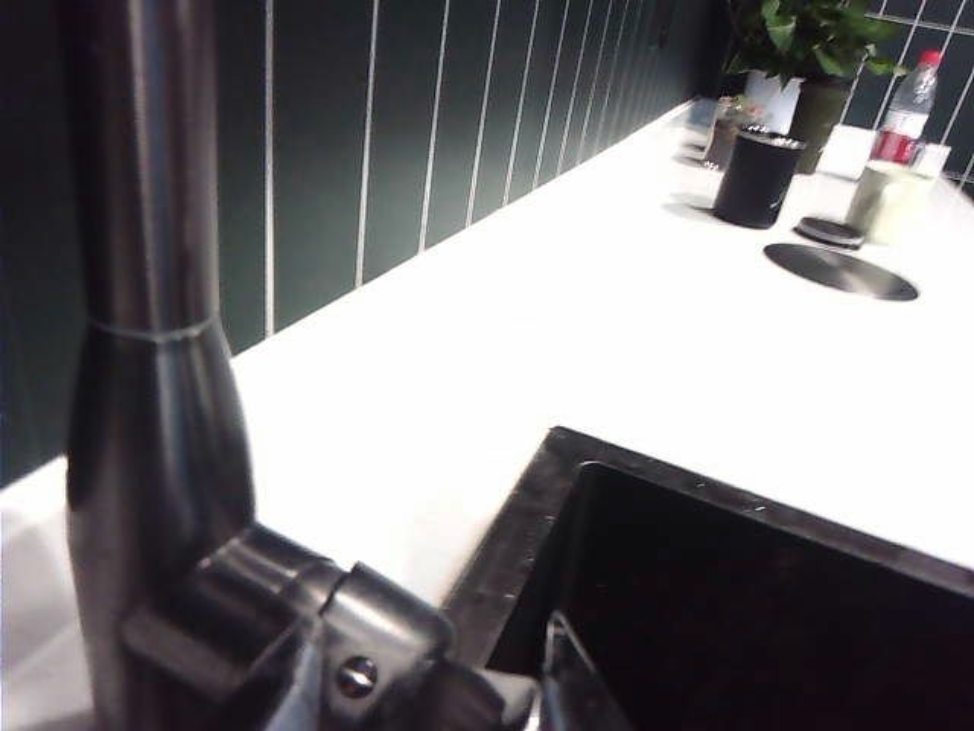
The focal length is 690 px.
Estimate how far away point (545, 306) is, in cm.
55.8
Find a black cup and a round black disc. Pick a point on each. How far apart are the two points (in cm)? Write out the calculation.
Black cup: pixel (757, 178), depth ≈ 81.2 cm
Round black disc: pixel (840, 270), depth ≈ 77.1 cm
Gap in the image plane ≈ 13.7 cm
Depth gap = 81.2 - 77.1 = 4.1 cm
Straight-line distance = √(gap in the image plane² + depth gap²) = √(13.7² + 4.1²) = 14.3 cm
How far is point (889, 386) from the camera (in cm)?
52.7
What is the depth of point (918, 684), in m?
0.346
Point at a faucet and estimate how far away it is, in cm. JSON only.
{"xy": [154, 383], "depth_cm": 13.9}
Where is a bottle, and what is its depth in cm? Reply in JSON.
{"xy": [913, 107], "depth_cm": 103.7}
